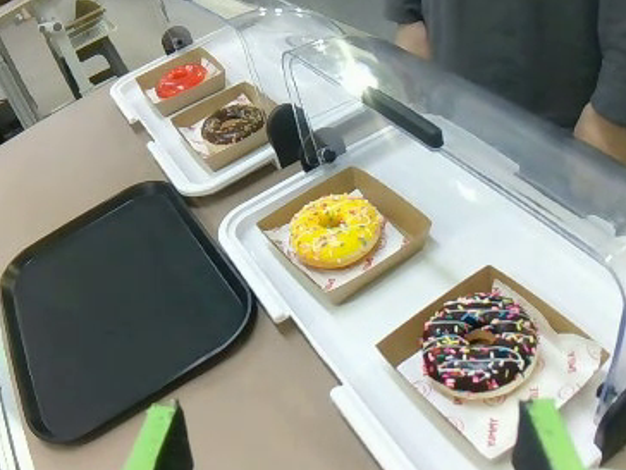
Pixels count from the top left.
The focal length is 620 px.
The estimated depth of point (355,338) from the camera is 538 mm.
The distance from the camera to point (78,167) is 903 mm.
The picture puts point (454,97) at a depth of 457 mm.
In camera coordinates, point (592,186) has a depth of 351 mm.
